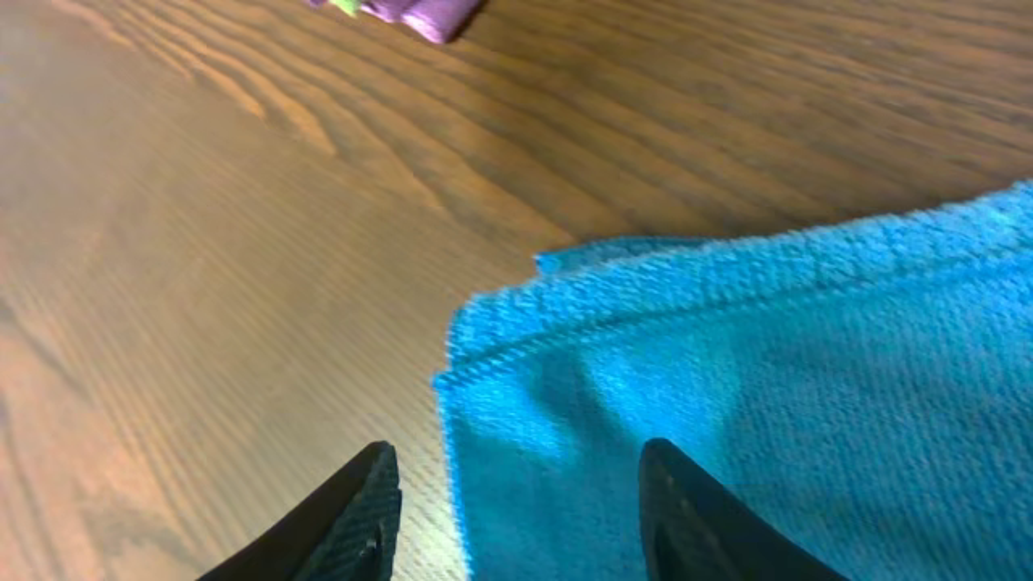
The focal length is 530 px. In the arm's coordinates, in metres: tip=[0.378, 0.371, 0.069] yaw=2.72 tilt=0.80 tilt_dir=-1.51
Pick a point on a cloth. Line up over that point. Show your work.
Cloth: at (815, 352)
Going straight down, the gripper lands at: (555, 471)
Error right in the picture ≈ 0.054 m
Error up in the picture ≈ 0.024 m
Picture right, in the arm's axes = (cos(yaw), sin(yaw)) = (cos(2.72), sin(2.72)) = (-0.912, 0.409)
Picture up, in the arm's axes = (-sin(yaw), cos(yaw)) = (-0.409, -0.912)
Move = error right × picture right + error up × picture up = 0.054 × (-0.912, 0.409) + 0.024 × (-0.409, -0.912) = (-0.059, 0.000) m
New position = tip + move = (0.378, 0.371) + (-0.059, 0.000) = (0.319, 0.371) m
Length of the move = √((-0.059)² + 0.000²) = 0.059 m
Lined up to begin with (within 0.02 m)? 0.059 ≥ 0.02, so no
